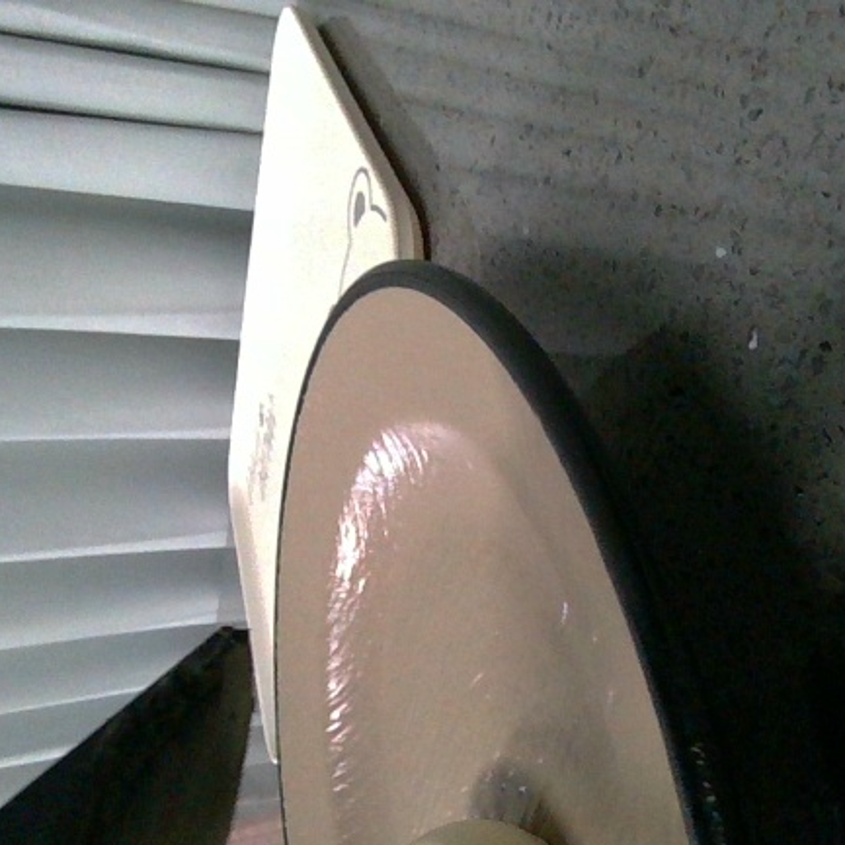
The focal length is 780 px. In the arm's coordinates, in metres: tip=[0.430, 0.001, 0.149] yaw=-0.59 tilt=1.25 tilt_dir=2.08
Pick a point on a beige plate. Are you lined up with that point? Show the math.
Beige plate: at (459, 674)
Where the gripper would land if it went straight down: (818, 620)
Gap right in the picture ≈ -0.088 m
Gap up in the picture ≈ -0.035 m
Picture right, in the arm's axes = (cos(yaw), sin(yaw)) = (cos(-0.59), sin(-0.59)) = (0.831, -0.556)
Picture up, in the arm's axes = (-sin(yaw), cos(yaw)) = (0.556, 0.831)
Move = gap right × picture right + gap up × picture up = -0.088 × (0.831, -0.556) + (-0.035) × (0.556, 0.831) = (-0.093, 0.020) m
Target = tip + move = (0.430, 0.001) + (-0.093, 0.020) = (0.337, 0.021) m
Length of the move = √((-0.093)² + 0.020²) = 0.095 m
Lined up (within 0.02 m)? 0.095 ≥ 0.02, so no
